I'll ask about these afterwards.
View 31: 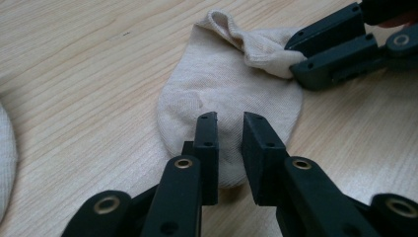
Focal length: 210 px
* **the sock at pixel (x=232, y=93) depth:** 0.113 m
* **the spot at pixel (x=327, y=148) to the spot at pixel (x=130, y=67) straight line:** 0.130 m
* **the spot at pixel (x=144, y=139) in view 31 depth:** 0.116 m
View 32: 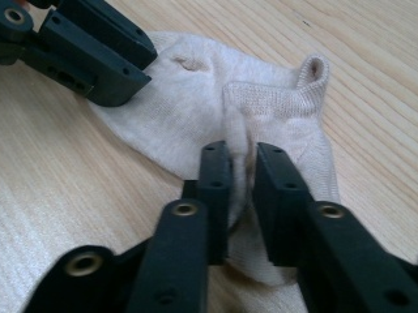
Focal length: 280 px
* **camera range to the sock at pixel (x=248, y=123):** 0.104 m
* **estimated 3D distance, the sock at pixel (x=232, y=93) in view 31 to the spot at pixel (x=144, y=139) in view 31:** 0.053 m
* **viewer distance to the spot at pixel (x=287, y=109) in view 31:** 0.111 m
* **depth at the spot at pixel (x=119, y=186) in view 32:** 0.110 m
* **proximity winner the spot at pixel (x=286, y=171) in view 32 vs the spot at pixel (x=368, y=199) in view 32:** the spot at pixel (x=286, y=171) in view 32
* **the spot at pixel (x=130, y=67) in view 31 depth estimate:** 0.143 m
